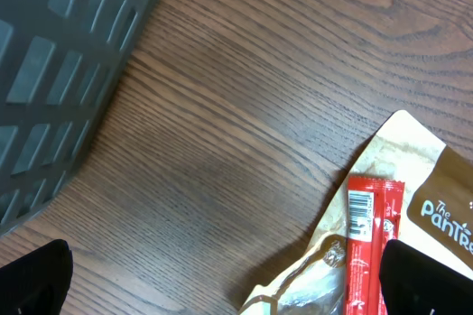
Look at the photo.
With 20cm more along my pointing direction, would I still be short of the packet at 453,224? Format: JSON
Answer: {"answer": false}
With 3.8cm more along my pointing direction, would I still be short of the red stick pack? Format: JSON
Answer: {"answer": true}
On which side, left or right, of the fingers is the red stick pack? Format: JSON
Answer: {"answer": "right"}
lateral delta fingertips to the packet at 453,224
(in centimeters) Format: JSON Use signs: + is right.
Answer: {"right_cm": 15.8}
